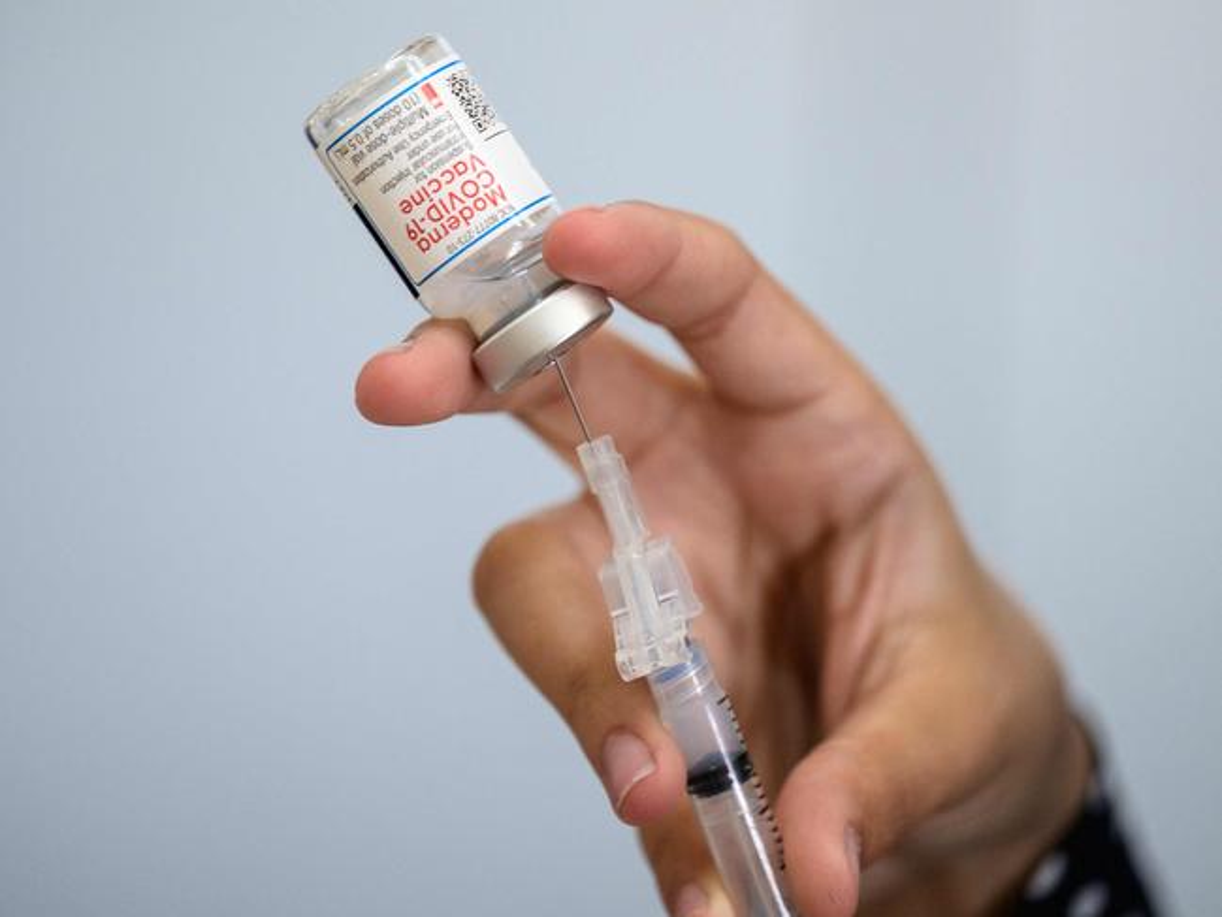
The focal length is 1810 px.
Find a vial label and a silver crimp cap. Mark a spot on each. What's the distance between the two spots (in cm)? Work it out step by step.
Vial label: at (434, 170), depth ≈ 25.7 cm
Silver crimp cap: at (539, 334), depth ≈ 26.6 cm
Gap in the image plane ≈ 2.7 cm
Depth gap = 26.6 − 25.7 = 0.9 cm
Total distance = √(gap in the image plane² + depth gap²) = √(2.7² + 0.9²) = 2.8 cm
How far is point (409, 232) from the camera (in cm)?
26.0
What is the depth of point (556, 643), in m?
0.300
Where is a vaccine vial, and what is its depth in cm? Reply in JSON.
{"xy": [456, 206], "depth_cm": 25.8}
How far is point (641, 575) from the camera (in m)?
0.266
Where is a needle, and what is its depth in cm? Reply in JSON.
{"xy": [571, 396], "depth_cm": 27.2}
